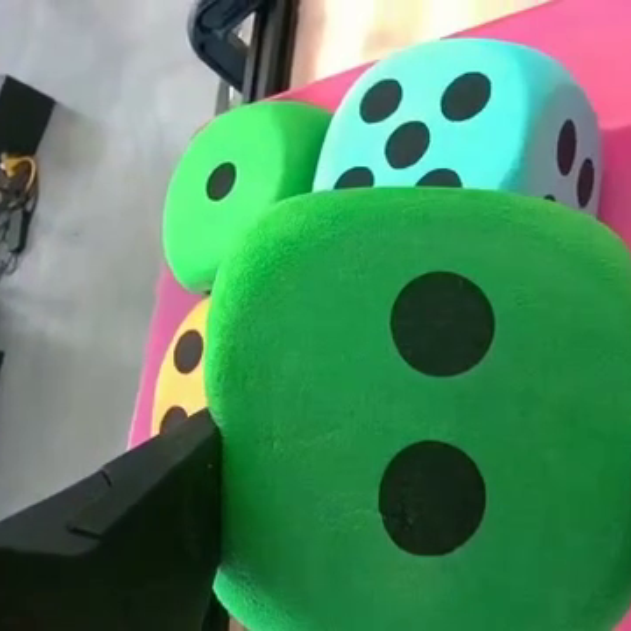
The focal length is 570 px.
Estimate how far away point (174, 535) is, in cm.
7.4
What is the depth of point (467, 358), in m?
0.090
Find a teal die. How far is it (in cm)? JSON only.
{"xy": [467, 121], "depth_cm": 17.3}
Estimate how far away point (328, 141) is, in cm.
20.3
